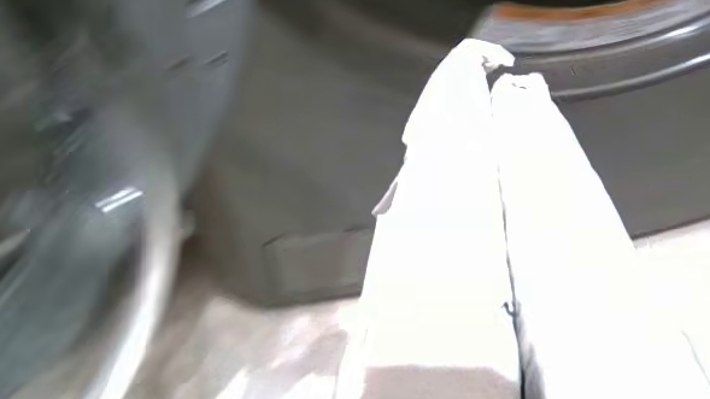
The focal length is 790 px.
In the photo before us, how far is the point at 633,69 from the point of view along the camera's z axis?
0.591 meters

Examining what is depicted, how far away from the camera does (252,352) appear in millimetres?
790

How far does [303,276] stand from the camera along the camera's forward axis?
29.62 inches

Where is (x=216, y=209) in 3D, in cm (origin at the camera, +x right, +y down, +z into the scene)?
(-11.6, 0.7, 66.3)

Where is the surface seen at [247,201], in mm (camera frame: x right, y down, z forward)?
(-88, 1, 645)

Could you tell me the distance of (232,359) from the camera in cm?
79.0

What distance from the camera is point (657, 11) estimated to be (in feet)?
1.885

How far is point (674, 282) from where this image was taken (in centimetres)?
79.3

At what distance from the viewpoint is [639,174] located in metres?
0.727

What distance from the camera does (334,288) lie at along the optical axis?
2.569 ft

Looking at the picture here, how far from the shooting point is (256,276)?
0.751m
